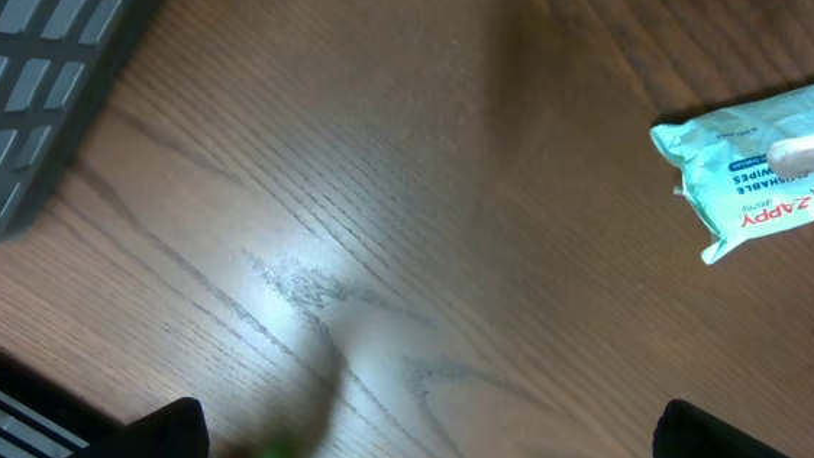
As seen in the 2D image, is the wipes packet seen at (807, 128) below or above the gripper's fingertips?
In the 2D image, the wipes packet seen at (807, 128) is above the gripper's fingertips.
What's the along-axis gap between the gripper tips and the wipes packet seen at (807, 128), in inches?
The wipes packet seen at (807, 128) lies ahead of the gripper tips, along the gripper axis, by 6.9 in.
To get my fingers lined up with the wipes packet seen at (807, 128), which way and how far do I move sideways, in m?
Centering the tool tip on the wipes packet seen at (807, 128) calls for a sideways translation of 0.195 m right.
